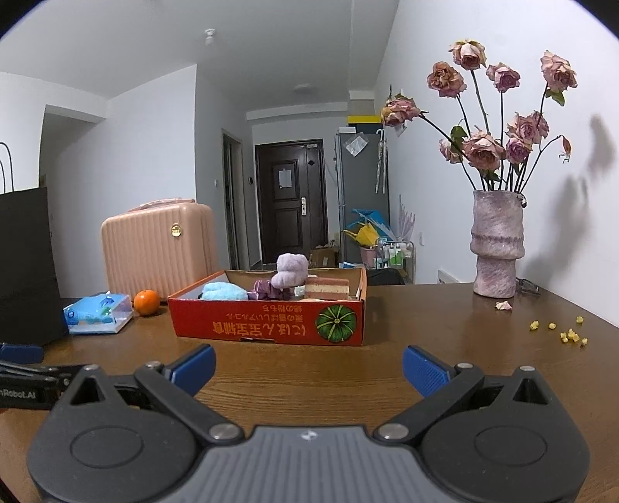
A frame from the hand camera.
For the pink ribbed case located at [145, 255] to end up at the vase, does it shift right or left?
right

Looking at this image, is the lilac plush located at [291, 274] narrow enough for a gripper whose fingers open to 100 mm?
yes

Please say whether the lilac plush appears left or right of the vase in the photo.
left

